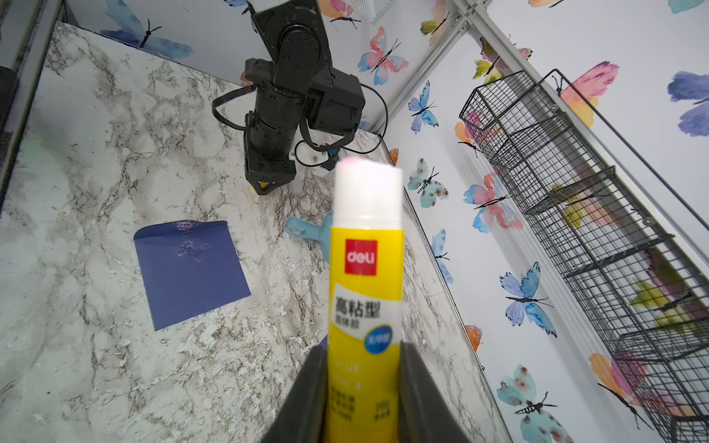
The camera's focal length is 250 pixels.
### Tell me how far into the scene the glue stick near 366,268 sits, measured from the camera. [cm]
The depth is 6.5 cm.

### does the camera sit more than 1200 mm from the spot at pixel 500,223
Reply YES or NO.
NO

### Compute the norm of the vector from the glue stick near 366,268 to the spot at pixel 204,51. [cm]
Close to 69.5 cm.

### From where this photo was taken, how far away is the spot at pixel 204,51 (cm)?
The depth is 55.1 cm.

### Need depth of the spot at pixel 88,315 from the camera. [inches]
10.0 in, roughly.

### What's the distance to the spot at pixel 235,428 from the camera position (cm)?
I'd estimate 27.9 cm.

